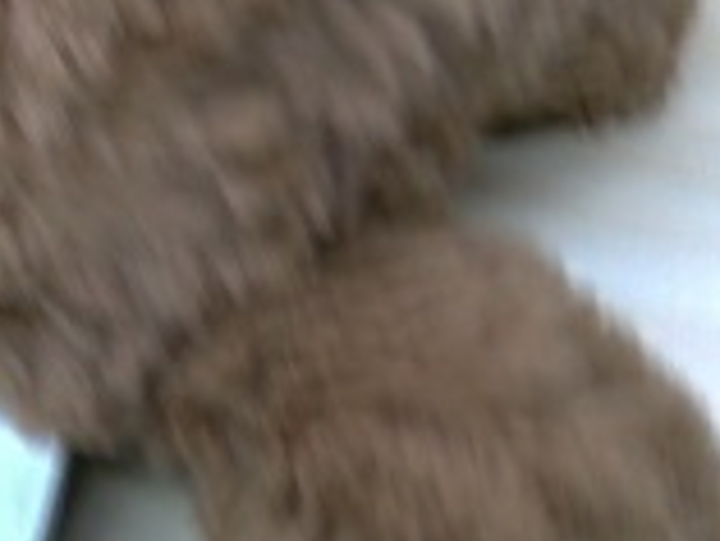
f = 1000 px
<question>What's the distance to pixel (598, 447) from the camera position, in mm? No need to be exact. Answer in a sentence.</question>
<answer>It's roughly 122 millimeters from the lens.</answer>
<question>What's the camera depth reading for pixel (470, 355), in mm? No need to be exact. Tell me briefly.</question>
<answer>About 127 millimeters from the camera.</answer>
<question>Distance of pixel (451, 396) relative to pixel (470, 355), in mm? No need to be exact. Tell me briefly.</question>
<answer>Straight line: 7 millimeters.</answer>
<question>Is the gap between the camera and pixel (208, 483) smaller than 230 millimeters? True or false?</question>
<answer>True</answer>
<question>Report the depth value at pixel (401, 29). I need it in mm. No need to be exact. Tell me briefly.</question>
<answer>About 131 millimeters from the camera.</answer>
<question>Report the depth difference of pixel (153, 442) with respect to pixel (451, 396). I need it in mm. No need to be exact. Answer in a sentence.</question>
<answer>Pixel (153, 442) is farther by 26 millimeters.</answer>
